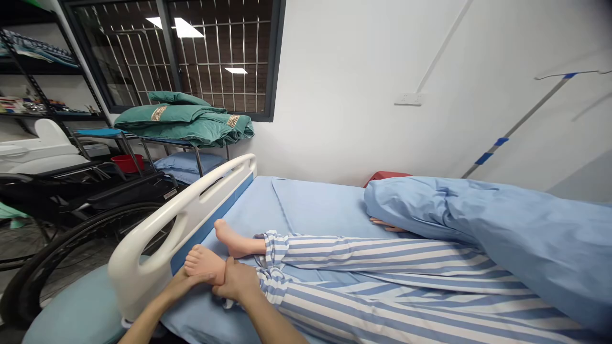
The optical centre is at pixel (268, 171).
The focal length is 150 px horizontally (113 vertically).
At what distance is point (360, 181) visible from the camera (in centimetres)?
138.9

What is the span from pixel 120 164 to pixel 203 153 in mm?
797

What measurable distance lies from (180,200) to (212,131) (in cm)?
72.8

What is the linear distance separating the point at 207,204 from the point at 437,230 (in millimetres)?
805

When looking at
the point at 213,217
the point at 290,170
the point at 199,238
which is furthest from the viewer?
the point at 290,170

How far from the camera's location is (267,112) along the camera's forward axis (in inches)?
50.76

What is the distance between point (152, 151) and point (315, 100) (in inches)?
83.12

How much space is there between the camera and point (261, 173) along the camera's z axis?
1.65 m

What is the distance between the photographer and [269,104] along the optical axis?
48.96 inches

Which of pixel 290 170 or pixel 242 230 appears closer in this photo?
pixel 242 230

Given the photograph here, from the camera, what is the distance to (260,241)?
475mm

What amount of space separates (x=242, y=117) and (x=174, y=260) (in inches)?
45.64

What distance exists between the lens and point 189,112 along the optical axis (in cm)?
90.8

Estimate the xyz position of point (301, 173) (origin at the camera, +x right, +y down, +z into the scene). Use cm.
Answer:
(33.0, 2.5, 147.9)

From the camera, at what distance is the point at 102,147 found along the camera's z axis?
174.7 centimetres

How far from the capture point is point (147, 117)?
1.01m

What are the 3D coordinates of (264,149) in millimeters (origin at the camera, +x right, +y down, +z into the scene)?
(-35, -290, 1475)

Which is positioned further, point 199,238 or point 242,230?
point 242,230

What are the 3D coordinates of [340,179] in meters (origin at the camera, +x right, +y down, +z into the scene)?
(0.685, 0.097, 1.403)

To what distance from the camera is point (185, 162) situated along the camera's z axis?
4.571ft

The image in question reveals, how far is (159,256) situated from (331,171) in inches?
53.64

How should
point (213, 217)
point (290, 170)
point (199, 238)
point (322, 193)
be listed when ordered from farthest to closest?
point (290, 170) > point (322, 193) > point (213, 217) > point (199, 238)
